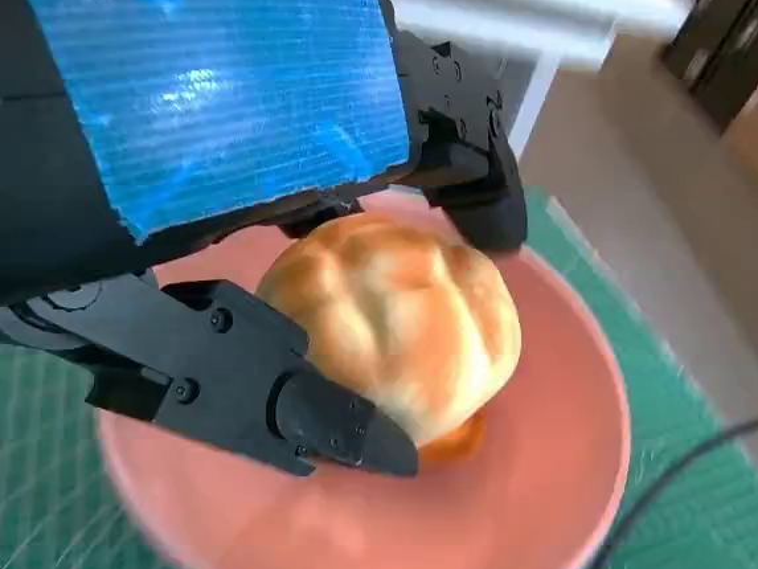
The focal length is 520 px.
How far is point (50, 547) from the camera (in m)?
0.208
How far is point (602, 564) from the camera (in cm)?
25.2
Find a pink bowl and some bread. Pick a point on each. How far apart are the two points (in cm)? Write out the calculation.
Pink bowl: pixel (466, 544), depth ~ 19.9 cm
Bread: pixel (406, 312), depth ~ 13.2 cm
Difference across the image ~ 9.1 cm
Depth difference = 19.9 - 13.2 = 6.7 cm
Straight-line distance = sqrt(difference across the image**2 + depth difference**2) = sqrt(9.1**2 + 6.7**2) = 11.3 cm
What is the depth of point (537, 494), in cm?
20.9
